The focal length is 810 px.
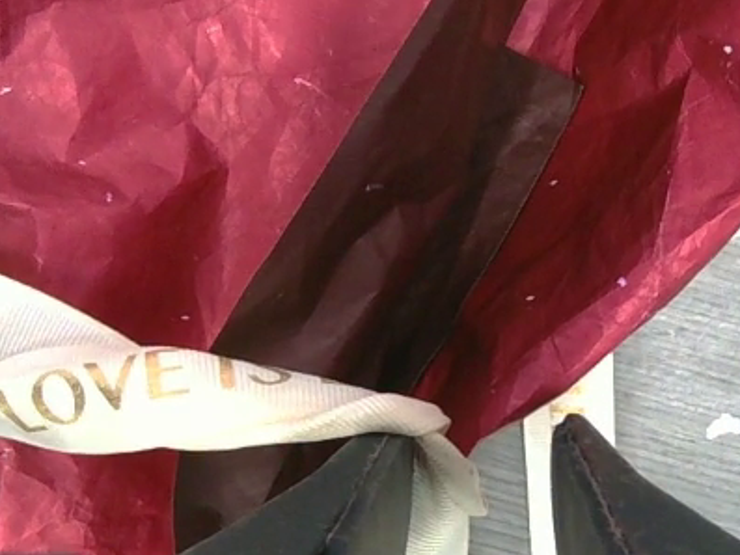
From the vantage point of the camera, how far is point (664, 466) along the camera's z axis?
0.20 m

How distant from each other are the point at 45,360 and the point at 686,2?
127 millimetres

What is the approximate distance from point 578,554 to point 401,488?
4.1cm

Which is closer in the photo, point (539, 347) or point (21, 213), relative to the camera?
point (539, 347)

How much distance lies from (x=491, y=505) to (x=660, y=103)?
0.387ft

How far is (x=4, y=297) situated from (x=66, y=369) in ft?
0.09

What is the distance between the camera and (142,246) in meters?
0.18

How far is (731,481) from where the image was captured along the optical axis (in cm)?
20.3

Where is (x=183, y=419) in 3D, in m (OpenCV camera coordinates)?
(-0.028, 0.022, 0.129)

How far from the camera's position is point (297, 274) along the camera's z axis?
0.498 feet

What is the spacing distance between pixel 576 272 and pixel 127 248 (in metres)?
0.09

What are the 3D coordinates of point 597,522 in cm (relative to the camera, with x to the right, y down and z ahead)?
(2.6, 2.8, 8.7)

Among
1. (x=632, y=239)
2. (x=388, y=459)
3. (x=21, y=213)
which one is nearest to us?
(x=388, y=459)

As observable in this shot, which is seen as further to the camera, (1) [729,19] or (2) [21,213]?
(2) [21,213]

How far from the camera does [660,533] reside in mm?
82

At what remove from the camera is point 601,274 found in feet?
0.47

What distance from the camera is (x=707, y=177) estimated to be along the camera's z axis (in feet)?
0.44

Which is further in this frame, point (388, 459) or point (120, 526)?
point (120, 526)

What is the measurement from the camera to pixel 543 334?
0.15 m

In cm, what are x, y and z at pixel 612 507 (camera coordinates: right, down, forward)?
(2.8, 2.7, 9.0)

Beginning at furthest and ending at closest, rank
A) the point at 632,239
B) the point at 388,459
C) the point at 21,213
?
1. the point at 21,213
2. the point at 632,239
3. the point at 388,459

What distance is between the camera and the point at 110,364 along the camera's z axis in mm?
134
